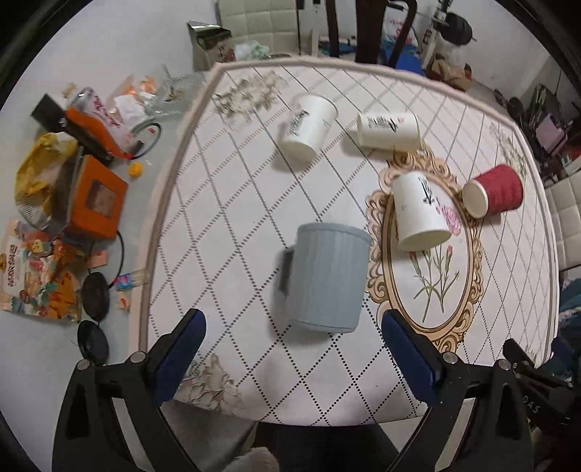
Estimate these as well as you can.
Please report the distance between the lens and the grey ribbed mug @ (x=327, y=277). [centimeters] The grey ribbed mug @ (x=327, y=277) sits about 20.4 centimeters away.
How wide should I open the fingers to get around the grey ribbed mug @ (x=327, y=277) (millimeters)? Maybe 77 millimeters.
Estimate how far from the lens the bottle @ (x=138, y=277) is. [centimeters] It's 29.1 centimeters away.
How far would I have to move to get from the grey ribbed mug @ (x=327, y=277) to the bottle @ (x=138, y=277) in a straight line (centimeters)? Somewhere around 29.2 centimeters.
